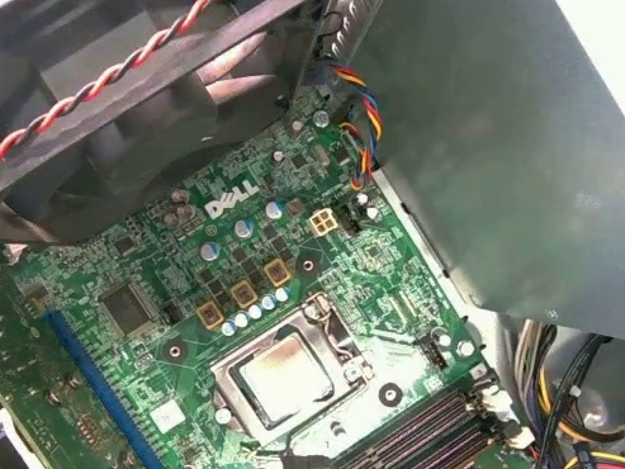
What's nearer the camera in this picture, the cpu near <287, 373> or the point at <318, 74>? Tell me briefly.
The point at <318, 74> is nearer.
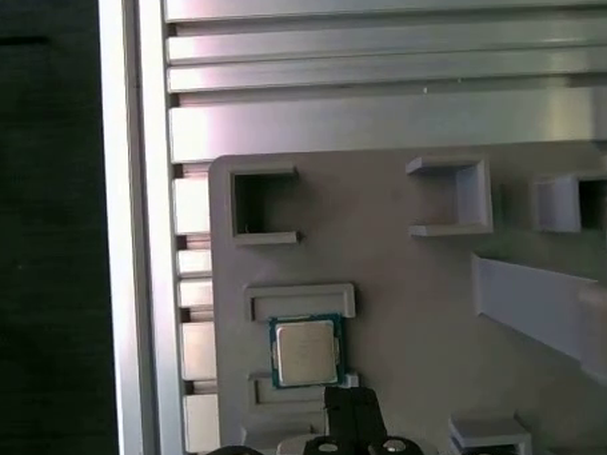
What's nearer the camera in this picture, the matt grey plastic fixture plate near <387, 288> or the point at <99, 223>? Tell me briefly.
The matt grey plastic fixture plate near <387, 288> is nearer.
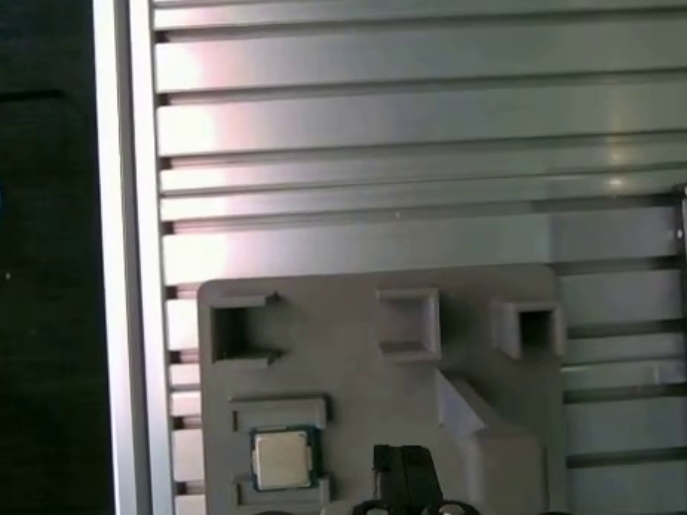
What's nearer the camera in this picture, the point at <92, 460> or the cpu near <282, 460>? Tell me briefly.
The cpu near <282, 460> is nearer.
